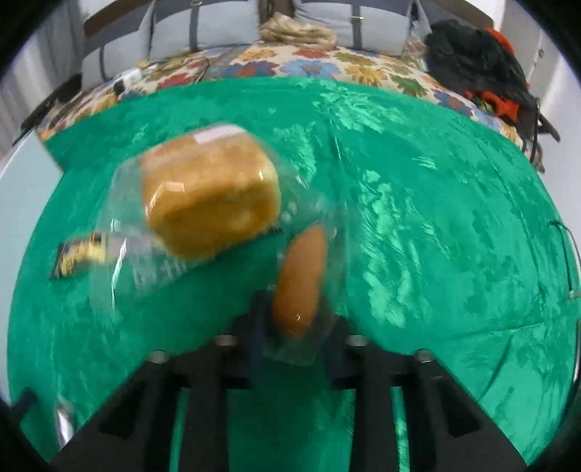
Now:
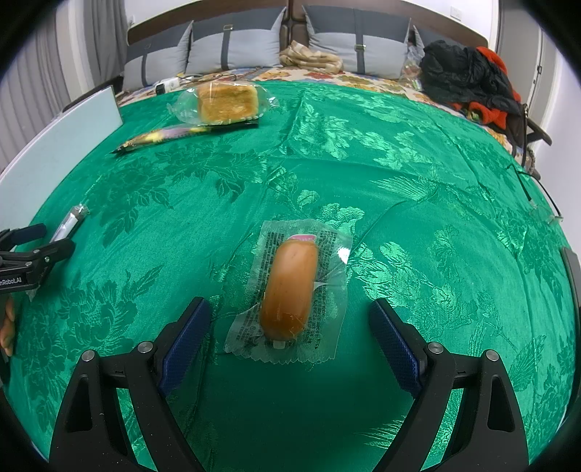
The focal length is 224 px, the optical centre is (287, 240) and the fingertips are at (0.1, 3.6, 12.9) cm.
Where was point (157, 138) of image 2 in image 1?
[104, 258]
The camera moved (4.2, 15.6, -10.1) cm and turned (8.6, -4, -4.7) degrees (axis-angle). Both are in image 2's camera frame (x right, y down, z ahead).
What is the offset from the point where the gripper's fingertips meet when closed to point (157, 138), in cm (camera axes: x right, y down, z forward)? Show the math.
Same point in image 1: (104, 258)
Lens distortion: too large to triangulate
Estimated depth: about 23.8 cm
Right of the camera: about -17.4 cm
Down from the camera: about -13.6 cm
Offset = (right, down, depth) - fingertips = (-17.4, -13.6, 23.8) - (0.1, 3.6, 12.9) = (-17.5, -17.2, 10.9) cm
Between the fingers? no
